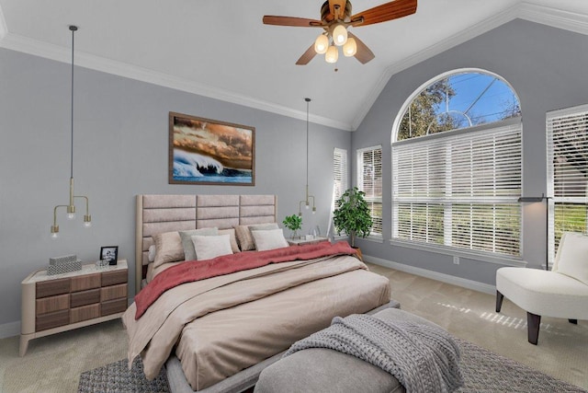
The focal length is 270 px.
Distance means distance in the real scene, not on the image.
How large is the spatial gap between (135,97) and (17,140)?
4.21 feet

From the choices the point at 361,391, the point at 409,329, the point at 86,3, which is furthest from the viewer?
the point at 86,3

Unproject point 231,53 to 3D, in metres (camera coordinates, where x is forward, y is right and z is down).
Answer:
(3.71, -0.87, -1.97)

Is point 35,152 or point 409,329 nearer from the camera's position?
point 409,329

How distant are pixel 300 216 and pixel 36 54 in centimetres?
408

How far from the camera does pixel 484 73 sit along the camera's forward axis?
400 cm

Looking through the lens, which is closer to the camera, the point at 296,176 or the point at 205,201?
the point at 205,201

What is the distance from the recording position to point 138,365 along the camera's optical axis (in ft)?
7.52

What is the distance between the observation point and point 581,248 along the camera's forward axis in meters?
2.75

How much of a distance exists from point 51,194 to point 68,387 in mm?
1991

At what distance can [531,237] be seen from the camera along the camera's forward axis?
349 centimetres

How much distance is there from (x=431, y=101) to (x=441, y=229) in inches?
87.7

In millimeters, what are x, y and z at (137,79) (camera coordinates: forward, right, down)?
(3490, -2043, -1522)

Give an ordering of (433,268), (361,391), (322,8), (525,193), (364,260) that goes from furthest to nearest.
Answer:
(364,260) > (433,268) > (525,193) > (322,8) > (361,391)

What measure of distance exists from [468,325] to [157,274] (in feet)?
11.2

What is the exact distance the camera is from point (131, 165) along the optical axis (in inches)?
136

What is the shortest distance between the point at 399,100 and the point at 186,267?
4.57 m

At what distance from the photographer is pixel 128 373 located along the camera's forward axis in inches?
85.7

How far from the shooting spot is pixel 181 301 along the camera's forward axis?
1984 millimetres

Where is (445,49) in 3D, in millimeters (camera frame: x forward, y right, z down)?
(4324, 2442, -2375)

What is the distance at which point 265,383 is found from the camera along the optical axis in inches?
51.3

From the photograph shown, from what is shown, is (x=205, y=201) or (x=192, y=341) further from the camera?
(x=205, y=201)

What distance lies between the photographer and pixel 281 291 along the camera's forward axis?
227 cm
